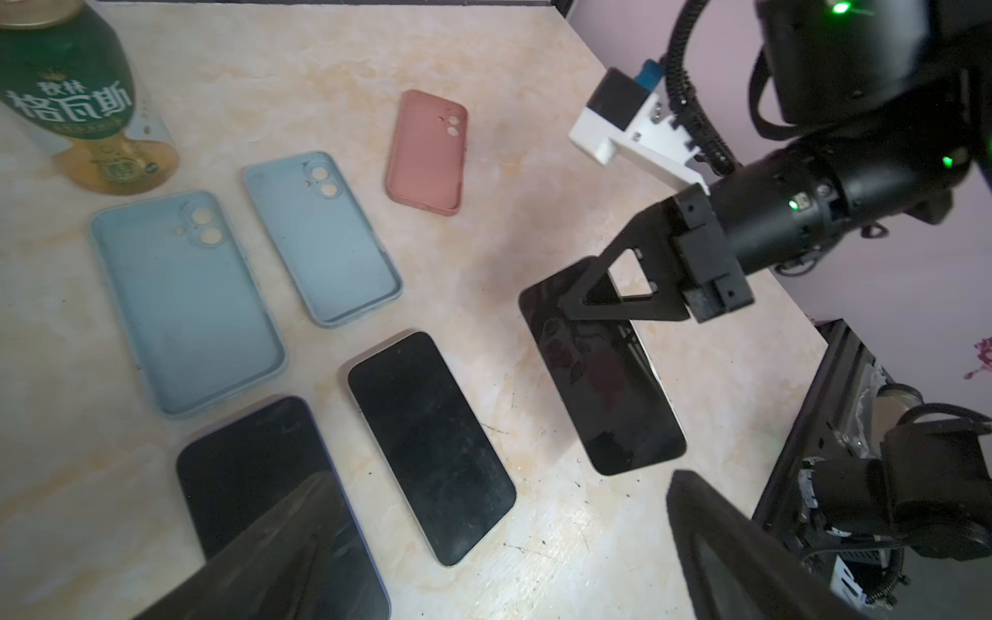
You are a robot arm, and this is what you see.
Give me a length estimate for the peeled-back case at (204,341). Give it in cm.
14.9 cm

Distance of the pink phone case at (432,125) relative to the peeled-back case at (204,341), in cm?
29.1 cm

